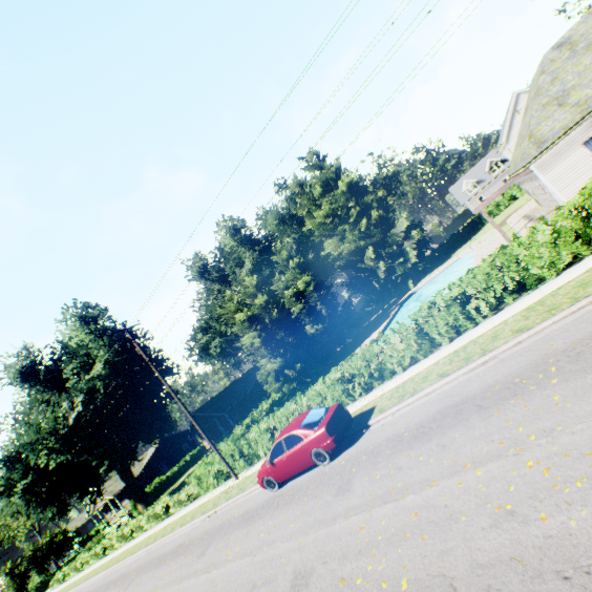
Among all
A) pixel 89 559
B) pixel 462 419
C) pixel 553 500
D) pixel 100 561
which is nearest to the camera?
pixel 553 500

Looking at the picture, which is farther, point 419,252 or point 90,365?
point 419,252

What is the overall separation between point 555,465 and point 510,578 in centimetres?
179

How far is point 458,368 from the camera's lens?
10368 millimetres

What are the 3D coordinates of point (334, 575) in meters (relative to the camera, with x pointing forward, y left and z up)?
(6.48, -0.75, -5.37)

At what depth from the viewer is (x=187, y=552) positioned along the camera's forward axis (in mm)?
14984

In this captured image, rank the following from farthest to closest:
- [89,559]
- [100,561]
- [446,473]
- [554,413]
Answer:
[89,559] → [100,561] → [446,473] → [554,413]

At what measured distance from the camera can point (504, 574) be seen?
4.16m

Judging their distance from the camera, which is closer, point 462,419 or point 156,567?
point 462,419

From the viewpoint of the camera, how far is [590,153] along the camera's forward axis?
1667 centimetres

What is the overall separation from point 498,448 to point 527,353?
11.0 ft

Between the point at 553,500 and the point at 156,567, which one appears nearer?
the point at 553,500

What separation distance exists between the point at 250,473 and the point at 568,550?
17.5m

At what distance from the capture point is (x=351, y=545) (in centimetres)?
691

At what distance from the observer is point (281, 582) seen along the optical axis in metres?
7.60

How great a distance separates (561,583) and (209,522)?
1699 centimetres

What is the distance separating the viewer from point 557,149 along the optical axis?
1721 cm

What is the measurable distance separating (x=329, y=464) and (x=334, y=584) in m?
5.48

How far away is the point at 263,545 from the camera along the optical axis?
32.5 feet

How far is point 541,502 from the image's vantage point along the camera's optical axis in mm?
4622

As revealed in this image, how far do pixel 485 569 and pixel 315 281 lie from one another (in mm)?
39996

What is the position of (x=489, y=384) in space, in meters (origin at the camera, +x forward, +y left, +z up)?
(8.39, -4.89, -2.23)

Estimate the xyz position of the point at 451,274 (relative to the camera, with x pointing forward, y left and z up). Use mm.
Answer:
(38646, -18142, 2524)
